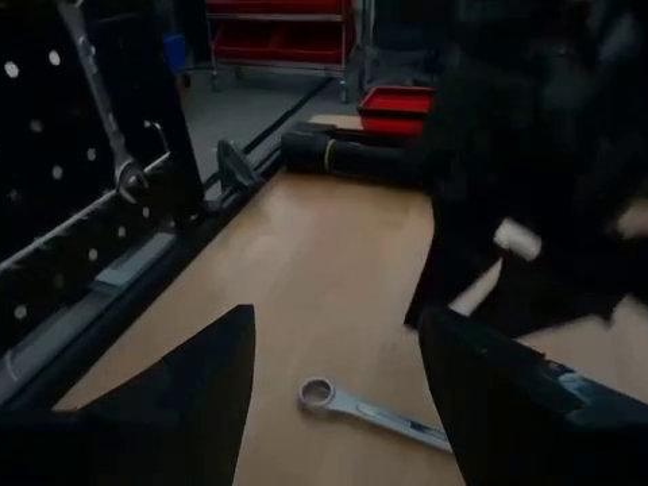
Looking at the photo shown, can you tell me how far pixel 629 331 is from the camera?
0.316 m

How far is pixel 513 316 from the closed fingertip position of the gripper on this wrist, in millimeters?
134

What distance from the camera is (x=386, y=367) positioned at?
0.291m

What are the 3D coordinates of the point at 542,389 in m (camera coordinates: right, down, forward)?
(0.032, 0.021, 0.065)

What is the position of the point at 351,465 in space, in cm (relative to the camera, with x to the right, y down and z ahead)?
(1.5, 12.1, 23.7)

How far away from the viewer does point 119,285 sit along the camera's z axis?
1.092 ft

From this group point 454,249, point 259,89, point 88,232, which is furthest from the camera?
point 259,89

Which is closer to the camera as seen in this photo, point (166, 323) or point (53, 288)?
point (53, 288)

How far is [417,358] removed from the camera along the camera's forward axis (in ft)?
0.975

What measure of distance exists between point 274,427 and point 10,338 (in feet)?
0.556

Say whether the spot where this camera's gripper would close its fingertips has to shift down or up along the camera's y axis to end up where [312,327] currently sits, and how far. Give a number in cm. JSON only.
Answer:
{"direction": "down", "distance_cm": 4.2}

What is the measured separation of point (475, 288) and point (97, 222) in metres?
0.260

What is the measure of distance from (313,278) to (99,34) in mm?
241

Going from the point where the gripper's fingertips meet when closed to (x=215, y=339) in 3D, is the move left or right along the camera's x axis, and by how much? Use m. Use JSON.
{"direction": "left", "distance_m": 0.023}

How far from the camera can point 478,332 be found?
88 millimetres

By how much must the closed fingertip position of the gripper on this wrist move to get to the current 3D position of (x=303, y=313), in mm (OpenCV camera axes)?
(-19, 34, 225)

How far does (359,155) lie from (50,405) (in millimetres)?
377

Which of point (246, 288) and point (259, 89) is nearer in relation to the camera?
point (246, 288)

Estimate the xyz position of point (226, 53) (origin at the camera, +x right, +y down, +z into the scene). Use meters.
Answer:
(-0.771, -1.487, 3.380)

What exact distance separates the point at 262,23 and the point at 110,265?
3418mm

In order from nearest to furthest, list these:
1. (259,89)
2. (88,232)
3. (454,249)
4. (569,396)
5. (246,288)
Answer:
(569,396), (454,249), (88,232), (246,288), (259,89)

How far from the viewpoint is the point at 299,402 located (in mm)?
269

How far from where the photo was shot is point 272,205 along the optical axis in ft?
1.558

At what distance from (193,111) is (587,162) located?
3343mm

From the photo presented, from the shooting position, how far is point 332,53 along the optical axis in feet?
10.515

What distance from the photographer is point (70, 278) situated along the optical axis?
29.0 centimetres

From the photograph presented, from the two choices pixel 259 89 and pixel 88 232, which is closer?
pixel 88 232
